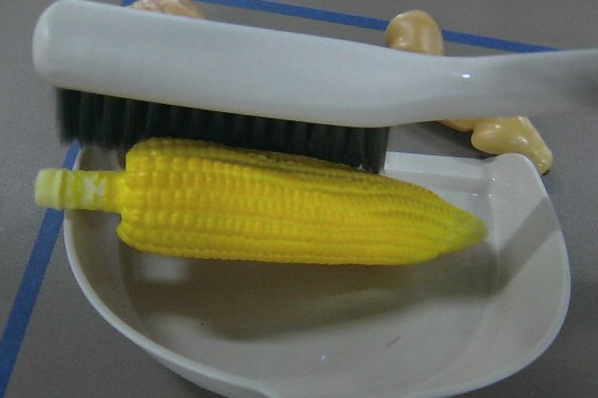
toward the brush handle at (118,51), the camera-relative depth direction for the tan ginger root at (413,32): closer
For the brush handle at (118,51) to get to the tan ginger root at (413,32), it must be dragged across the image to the right.
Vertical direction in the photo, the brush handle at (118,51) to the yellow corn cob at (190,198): down.
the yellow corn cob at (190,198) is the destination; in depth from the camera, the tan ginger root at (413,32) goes closer
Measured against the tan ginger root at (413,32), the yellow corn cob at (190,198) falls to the left in the image.
